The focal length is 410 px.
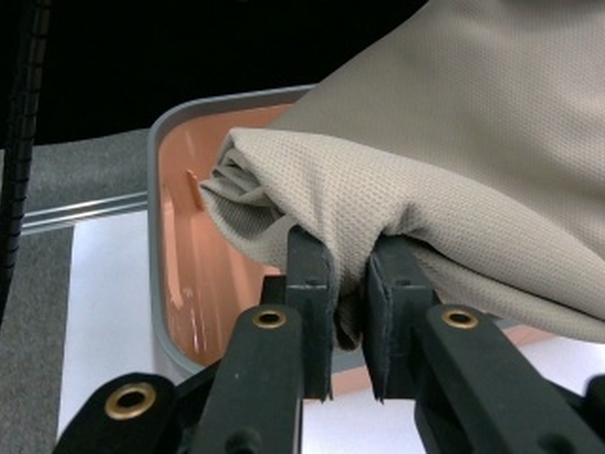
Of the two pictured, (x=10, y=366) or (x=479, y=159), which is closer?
(x=479, y=159)

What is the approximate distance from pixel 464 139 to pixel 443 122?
0.036 feet

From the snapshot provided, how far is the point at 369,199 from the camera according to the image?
94 mm

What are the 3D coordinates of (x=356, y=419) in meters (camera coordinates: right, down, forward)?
(0.031, 0.110, 0.234)

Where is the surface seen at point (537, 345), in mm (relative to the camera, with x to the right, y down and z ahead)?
(152, 77, 263)

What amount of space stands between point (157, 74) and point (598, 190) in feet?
3.745

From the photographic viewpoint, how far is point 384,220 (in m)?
0.093

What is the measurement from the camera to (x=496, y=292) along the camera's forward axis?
99 mm

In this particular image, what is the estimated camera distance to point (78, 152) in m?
1.343

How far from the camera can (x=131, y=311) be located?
0.275m

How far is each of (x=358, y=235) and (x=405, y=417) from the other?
0.602ft

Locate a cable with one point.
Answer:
(10, 207)

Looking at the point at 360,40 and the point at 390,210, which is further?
the point at 360,40

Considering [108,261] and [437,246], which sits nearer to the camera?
[437,246]

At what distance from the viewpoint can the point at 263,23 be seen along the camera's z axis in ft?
3.370

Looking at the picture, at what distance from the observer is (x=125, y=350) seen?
25.8 cm

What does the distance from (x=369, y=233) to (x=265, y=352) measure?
0.041 m

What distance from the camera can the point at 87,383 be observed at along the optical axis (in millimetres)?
245
